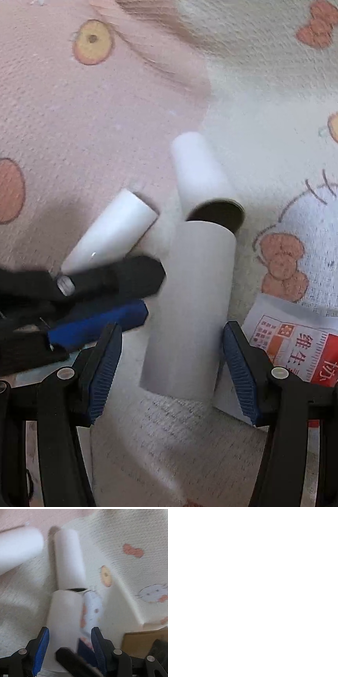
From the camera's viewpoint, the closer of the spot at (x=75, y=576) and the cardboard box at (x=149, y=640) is the spot at (x=75, y=576).
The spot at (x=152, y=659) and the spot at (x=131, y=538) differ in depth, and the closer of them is the spot at (x=152, y=659).
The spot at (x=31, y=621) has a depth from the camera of 13.6 cm.
